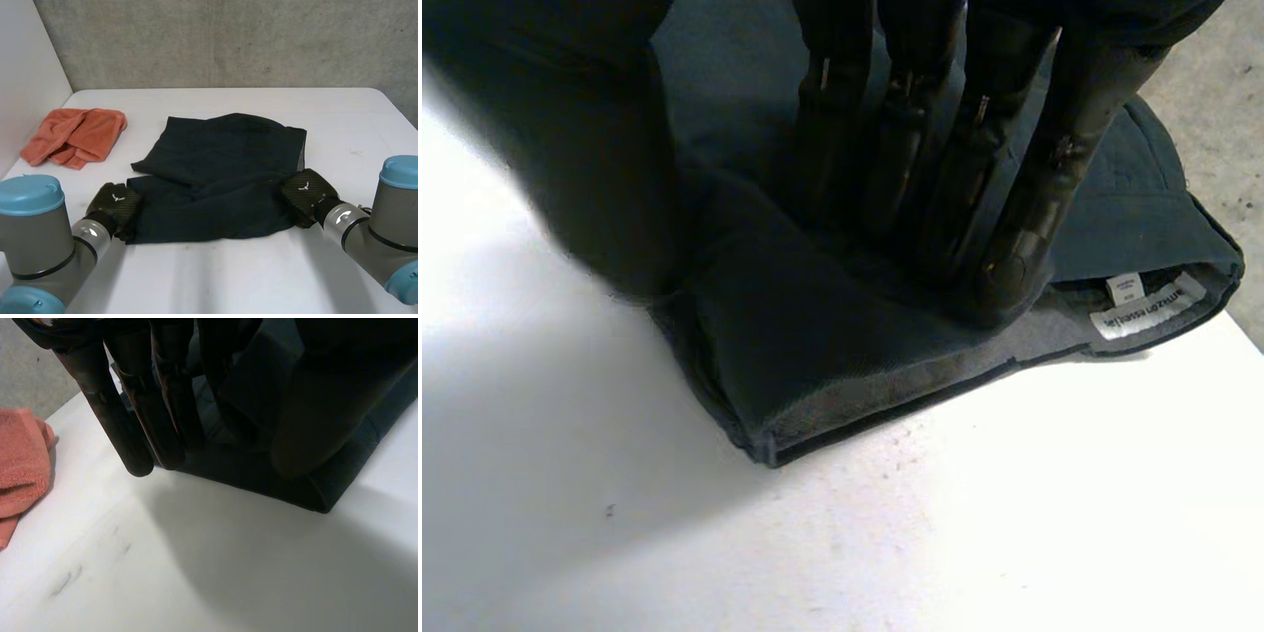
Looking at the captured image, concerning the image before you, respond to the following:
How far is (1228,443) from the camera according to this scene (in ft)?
0.982

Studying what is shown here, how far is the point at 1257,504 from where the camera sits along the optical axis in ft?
0.894

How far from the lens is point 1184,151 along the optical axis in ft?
1.841

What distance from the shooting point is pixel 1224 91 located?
1.741 feet

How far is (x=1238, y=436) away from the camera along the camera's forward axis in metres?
0.316

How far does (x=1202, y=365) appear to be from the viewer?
36.4 cm

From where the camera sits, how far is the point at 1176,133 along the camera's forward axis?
56.4 cm

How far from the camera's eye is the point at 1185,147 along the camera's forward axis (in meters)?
0.560
